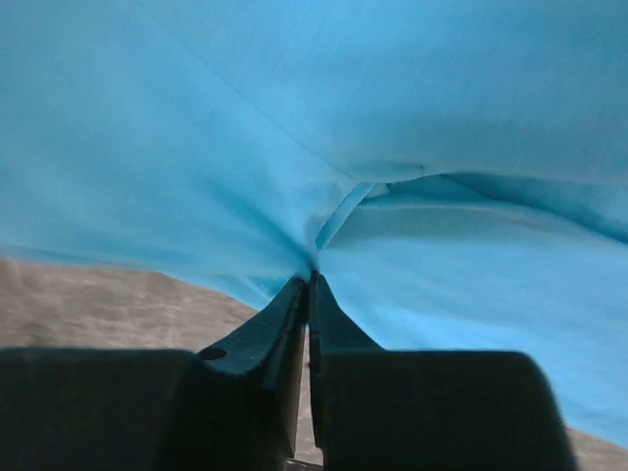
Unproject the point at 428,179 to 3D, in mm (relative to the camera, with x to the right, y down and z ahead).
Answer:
(39, -20, 141)

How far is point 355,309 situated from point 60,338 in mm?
240

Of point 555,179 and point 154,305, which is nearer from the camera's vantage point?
point 555,179

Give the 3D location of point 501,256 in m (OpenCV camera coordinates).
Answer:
(0.074, 0.009, 0.157)

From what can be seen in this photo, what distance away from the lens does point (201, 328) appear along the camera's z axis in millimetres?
244

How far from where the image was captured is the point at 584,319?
172 mm

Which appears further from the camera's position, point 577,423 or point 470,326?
point 577,423

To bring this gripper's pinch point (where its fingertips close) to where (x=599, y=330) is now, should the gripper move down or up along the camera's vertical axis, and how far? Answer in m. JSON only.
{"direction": "down", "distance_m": 0.026}

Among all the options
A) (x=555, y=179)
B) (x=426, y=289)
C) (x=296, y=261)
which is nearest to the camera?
(x=555, y=179)

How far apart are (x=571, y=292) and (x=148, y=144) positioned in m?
0.182

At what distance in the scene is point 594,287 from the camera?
15.9 cm

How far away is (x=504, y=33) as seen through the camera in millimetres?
107

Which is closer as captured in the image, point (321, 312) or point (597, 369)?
point (321, 312)

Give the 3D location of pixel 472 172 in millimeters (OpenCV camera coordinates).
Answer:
(53, -22, 135)

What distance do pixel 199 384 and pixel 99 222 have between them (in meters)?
0.158

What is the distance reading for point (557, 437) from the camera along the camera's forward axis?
0.030 metres

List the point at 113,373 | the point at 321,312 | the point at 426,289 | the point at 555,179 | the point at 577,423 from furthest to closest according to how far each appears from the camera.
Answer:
the point at 577,423 > the point at 426,289 > the point at 555,179 > the point at 321,312 > the point at 113,373

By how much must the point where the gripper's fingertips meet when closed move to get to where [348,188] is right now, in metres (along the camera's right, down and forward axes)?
(0.015, -0.035, -0.010)

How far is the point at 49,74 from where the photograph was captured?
129 mm

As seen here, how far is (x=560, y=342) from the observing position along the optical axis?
0.185 m

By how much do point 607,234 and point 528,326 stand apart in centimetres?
5.9

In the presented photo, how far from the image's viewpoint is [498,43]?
10.8 centimetres

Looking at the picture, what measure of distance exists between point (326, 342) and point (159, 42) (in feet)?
0.337

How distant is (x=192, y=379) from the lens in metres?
0.033

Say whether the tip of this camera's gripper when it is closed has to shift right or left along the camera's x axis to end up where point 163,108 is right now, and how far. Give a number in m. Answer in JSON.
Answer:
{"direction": "left", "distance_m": 0.049}

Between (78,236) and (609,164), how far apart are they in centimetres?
21.2

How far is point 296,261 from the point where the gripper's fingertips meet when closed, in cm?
1.1
